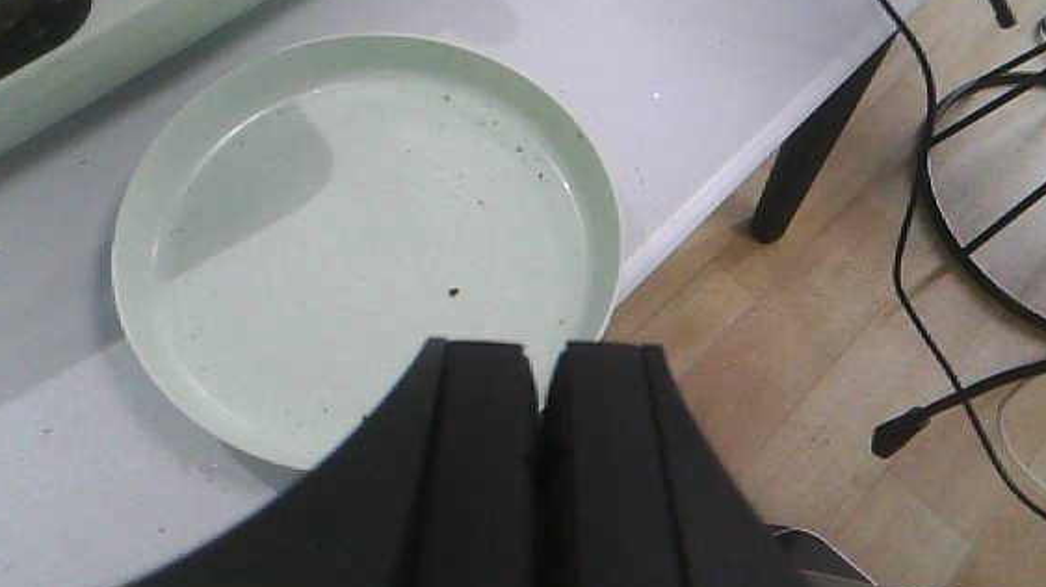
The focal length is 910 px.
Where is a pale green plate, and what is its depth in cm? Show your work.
Pixel: (365, 195)
Edges: (121, 318), (598, 156)
Size in pixels = √((598 - 121)² + (318 - 156)²) = 504 px
Real size ≈ 18.2 cm
Depth = focal length · real size / size in pixels = 910 · 18.2 / 504 = 32.9 cm
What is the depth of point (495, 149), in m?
0.379
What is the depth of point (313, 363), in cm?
32.3
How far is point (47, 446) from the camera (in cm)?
30.3
